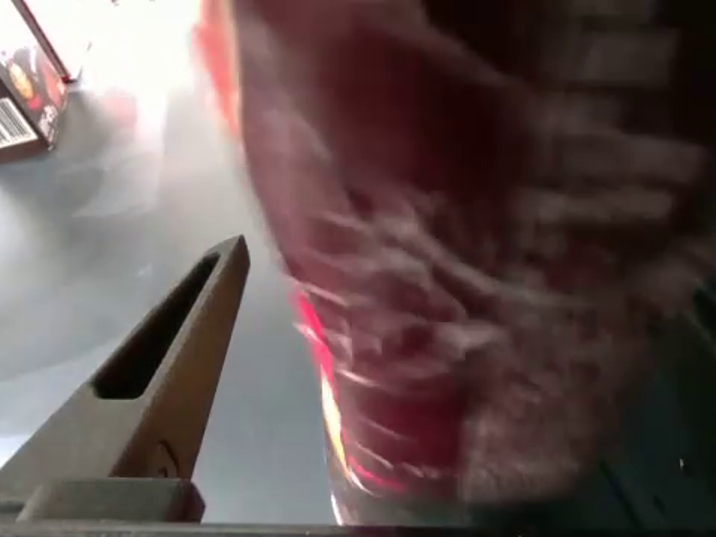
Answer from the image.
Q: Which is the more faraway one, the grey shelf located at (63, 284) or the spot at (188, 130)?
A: spot at (188, 130)
